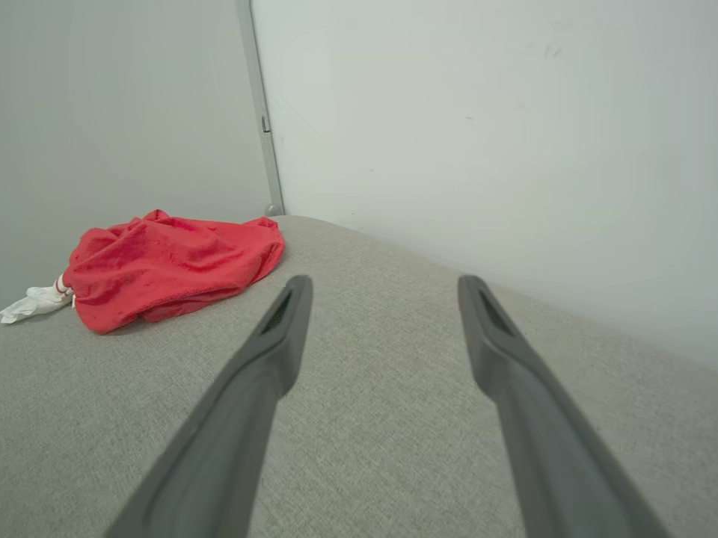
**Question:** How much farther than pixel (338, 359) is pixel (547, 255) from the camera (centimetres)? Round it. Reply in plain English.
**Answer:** Estimated 21 cm.

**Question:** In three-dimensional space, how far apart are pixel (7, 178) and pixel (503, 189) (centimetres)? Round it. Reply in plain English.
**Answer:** Looks like 83 cm.

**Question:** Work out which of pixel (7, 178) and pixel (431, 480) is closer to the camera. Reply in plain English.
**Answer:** Pixel (431, 480) is closest.

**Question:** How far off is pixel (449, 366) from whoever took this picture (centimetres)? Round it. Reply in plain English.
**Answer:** It's about 30 cm away.

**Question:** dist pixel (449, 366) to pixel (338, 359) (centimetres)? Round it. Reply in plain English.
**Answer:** 9 cm or so.

